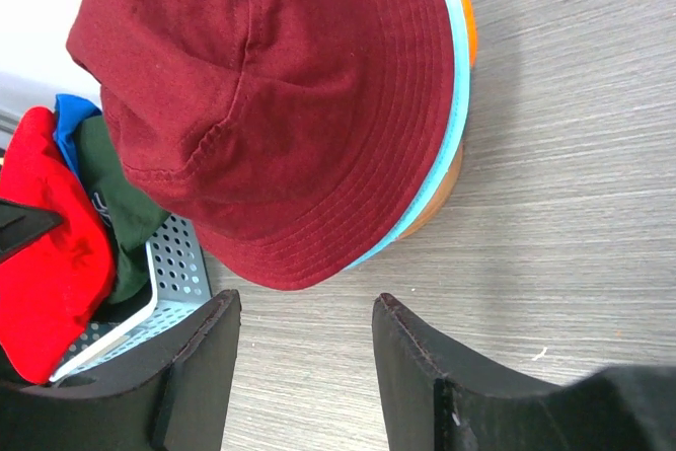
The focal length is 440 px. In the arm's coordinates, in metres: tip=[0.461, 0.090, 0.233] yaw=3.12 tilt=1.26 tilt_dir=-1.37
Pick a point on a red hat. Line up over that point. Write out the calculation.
Red hat: at (277, 98)
Spot straight below the gripper: (473, 349)
Offset right in the picture ≈ -0.016 m
Offset up in the picture ≈ 0.091 m
Picture right, in the arm's axes = (cos(yaw), sin(yaw)) = (cos(3.12), sin(3.12)) = (-1.000, 0.022)
Picture up, in the arm's axes = (-sin(yaw), cos(yaw)) = (-0.022, -1.000)
Move = offset right × picture right + offset up × picture up = -0.016 × (-1.000, 0.022) + 0.091 × (-0.022, -1.000) = (0.014, -0.091) m
Goal = tip + move = (0.461, 0.090) + (0.014, -0.091) = (0.475, -0.001) m
Length of the move = √(0.014² + (-0.091)²) = 0.092 m
Lined up already (within 0.02 m)? 0.092 ≥ 0.02, so no
